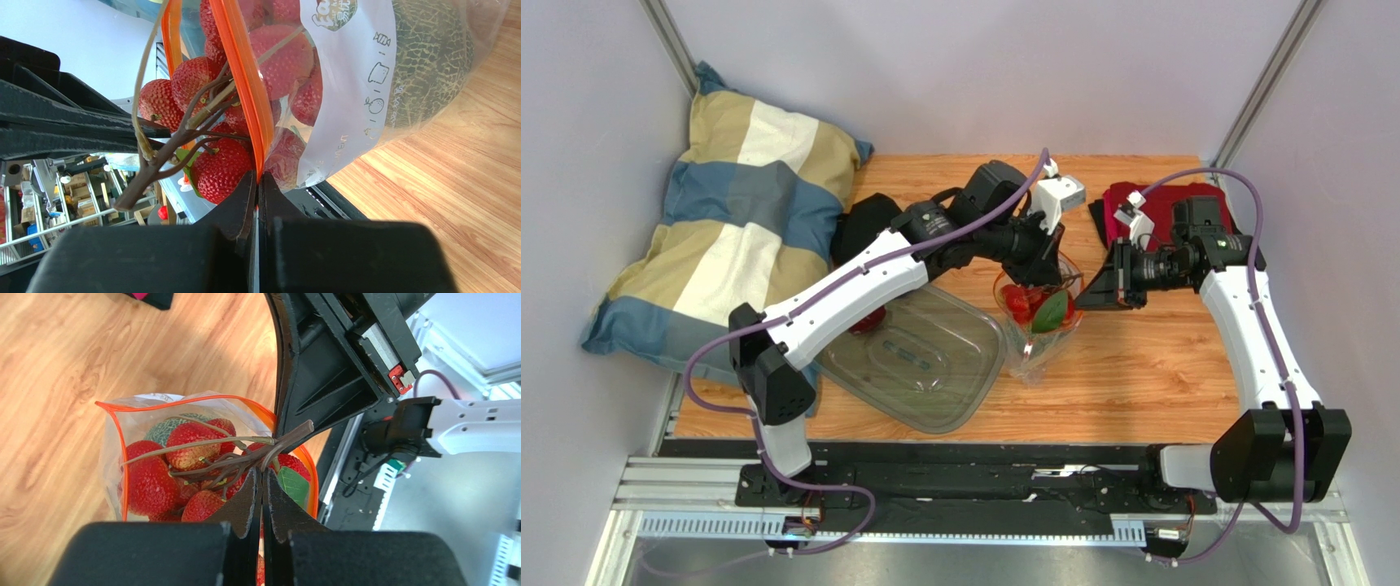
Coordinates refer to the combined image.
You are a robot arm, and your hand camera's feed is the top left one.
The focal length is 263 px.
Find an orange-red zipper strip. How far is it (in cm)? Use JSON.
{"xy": [245, 72], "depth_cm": 10.3}
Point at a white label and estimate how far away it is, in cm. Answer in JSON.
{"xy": [347, 92], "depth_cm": 12.3}
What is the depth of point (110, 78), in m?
0.786
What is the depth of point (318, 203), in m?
0.425
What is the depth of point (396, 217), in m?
0.327
